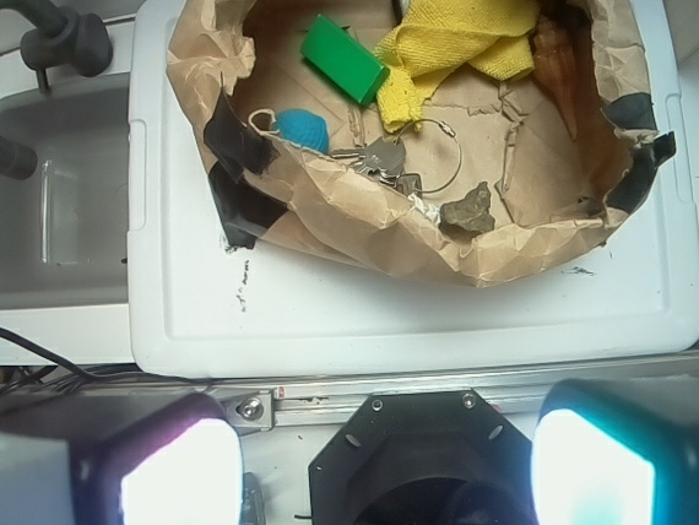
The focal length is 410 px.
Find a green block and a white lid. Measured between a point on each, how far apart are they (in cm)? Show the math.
Green block: pixel (343, 57), depth ≈ 26.9 cm
White lid: pixel (406, 313), depth ≈ 28.2 cm
Difference across the image ≈ 17.9 cm
Depth difference = 28.2 - 26.9 = 1.3 cm
Distance = sqrt(difference across the image^2 + depth difference^2) = sqrt(17.9^2 + 1.3^2) = 17.9 cm
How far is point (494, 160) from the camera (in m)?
0.281
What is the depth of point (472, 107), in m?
0.283
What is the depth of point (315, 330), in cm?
28.3
